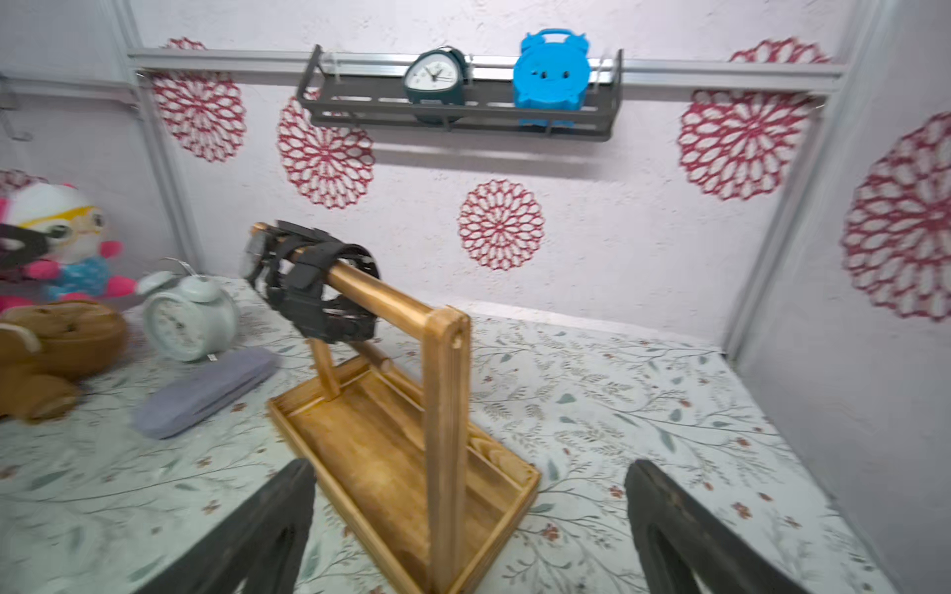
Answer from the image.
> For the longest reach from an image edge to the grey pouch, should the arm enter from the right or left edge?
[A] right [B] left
[A] right
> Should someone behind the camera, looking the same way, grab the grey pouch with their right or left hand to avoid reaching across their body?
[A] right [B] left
[B] left
